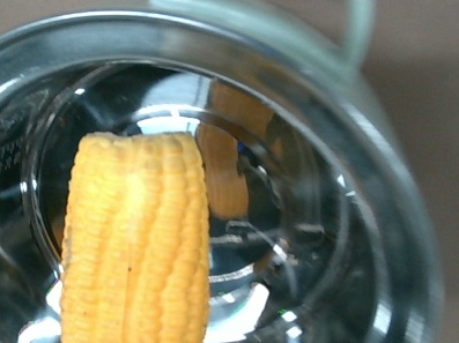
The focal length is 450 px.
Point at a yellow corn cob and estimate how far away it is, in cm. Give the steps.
Position in the image: (134, 246)
Edge pixels: (63, 317), (207, 317)
Apparent span = 207 - 63 = 144 px
True span ≈ 4.0 cm
Distance = focal length * true span / apparent span = 450 * 4.0 / 144 = 12.5 cm
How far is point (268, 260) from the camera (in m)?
0.24
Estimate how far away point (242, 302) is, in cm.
23.7
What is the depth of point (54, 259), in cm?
22.6
